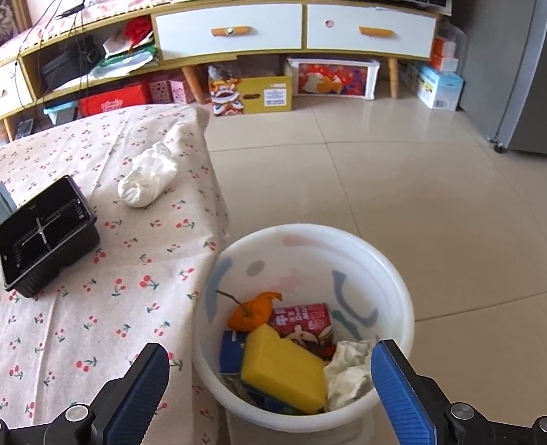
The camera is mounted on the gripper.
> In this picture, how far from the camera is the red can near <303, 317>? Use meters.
about 0.348 metres
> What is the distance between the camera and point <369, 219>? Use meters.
about 0.745 metres
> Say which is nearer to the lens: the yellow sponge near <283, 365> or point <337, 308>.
the yellow sponge near <283, 365>
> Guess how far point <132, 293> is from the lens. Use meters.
about 0.250 metres
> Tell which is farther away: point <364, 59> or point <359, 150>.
point <364, 59>
